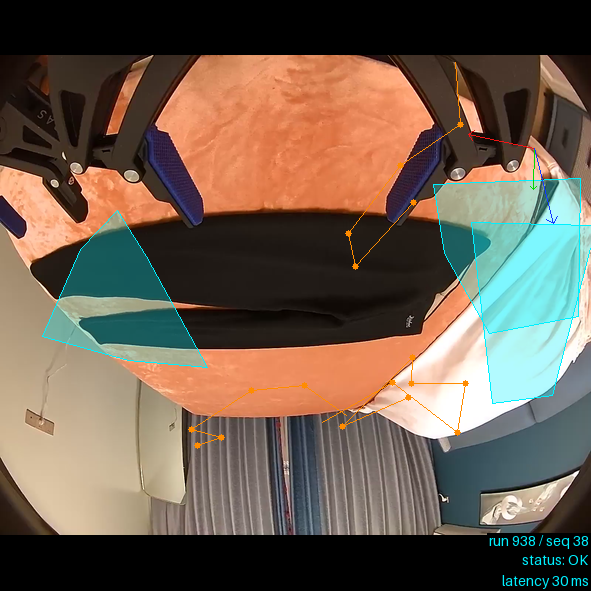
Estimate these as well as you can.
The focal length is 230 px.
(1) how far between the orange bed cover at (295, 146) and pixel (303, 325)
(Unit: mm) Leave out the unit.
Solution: 279
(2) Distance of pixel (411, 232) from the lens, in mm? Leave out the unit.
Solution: 269
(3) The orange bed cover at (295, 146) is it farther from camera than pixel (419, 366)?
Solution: no
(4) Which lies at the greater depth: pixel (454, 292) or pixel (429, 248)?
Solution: pixel (454, 292)
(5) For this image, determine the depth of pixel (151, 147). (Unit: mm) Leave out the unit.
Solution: 62
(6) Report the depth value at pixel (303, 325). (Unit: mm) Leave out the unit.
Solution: 385
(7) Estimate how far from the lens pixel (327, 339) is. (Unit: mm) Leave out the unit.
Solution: 432
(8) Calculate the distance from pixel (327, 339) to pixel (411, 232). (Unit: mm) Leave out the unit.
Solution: 257
